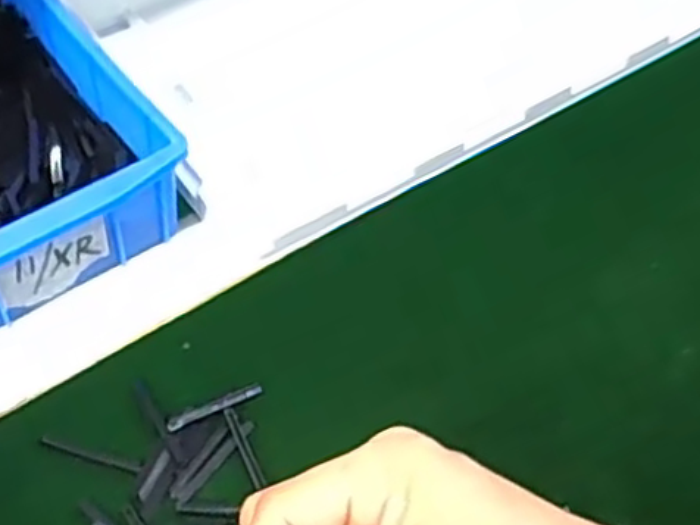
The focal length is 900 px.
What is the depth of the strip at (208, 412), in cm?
36.4
